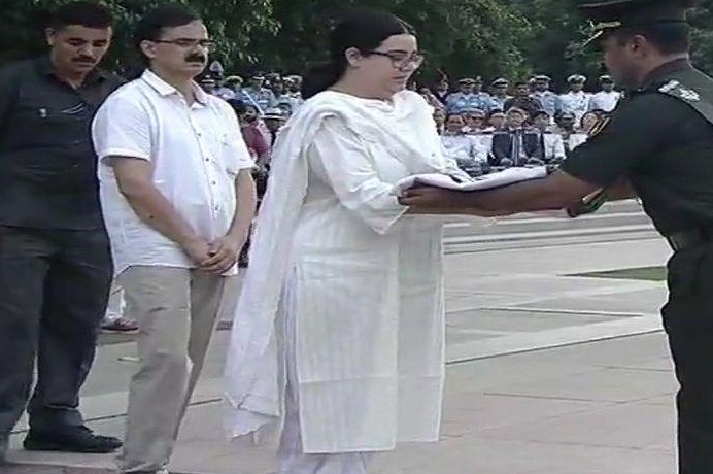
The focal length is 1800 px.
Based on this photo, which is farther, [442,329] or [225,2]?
[225,2]

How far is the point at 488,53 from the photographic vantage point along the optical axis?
44.2 meters

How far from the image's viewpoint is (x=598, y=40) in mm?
5776

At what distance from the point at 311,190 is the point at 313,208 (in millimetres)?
64

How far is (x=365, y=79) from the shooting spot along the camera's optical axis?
6196mm

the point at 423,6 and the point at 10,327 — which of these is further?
the point at 423,6

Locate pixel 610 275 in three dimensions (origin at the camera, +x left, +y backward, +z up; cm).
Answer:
(-254, -1799, -39)

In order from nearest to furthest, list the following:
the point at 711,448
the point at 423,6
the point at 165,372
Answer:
the point at 711,448
the point at 165,372
the point at 423,6

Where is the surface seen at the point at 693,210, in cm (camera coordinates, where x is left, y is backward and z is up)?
(-103, -549, 8)

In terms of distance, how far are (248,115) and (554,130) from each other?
1073 cm

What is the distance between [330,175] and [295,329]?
54 cm

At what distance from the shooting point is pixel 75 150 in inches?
299

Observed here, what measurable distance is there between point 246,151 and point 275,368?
1242 millimetres

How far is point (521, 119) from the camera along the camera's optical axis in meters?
28.2

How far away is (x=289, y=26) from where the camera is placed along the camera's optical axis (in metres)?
34.4

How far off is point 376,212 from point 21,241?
2119 mm

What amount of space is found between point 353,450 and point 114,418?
285cm

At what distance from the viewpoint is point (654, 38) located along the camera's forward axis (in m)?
5.61

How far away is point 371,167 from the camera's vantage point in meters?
6.07

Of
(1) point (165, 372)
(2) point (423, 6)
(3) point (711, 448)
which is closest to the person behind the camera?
(3) point (711, 448)

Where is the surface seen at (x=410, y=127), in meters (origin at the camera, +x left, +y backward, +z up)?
(-0.19, -6.22, 0.38)

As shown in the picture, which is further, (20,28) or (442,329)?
(20,28)

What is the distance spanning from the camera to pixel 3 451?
7.51m
